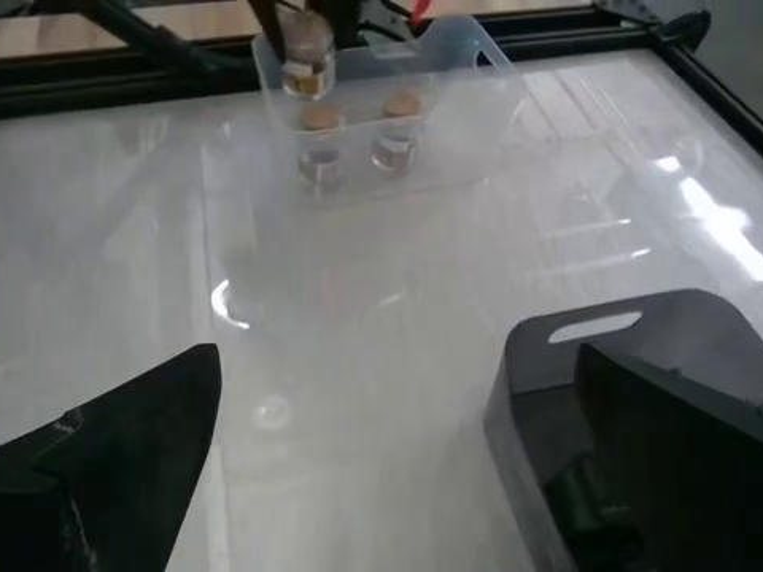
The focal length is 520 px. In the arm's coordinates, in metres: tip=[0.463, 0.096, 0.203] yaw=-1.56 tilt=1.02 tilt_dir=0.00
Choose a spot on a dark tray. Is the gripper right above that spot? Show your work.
Dark tray: at (542, 420)
Where the gripper would land: (379, 558)
Gap right in the picture ~ 0.102 m
Gap up in the picture ~ 0.074 m
Picture right, in the arm's axes = (cos(yaw), sin(yaw)) = (cos(-1.56), sin(-1.56)) = (0.011, -1.000)
Picture up, in the arm's axes = (-sin(yaw), cos(yaw)) = (1.000, 0.011)
Move = gap right * picture right + gap up * picture up = 0.102 * (0.011, -1.000) + 0.074 * (1.000, 0.011) = (0.075, -0.101) m
New position = tip + move = (0.463, 0.096) + (0.075, -0.101) = (0.538, -0.005) m
Length of the move = sqrt(0.075**2 + (-0.101)**2) = 0.126 m
Lined up (within 0.02 m)? 0.126 >= 0.02, so no
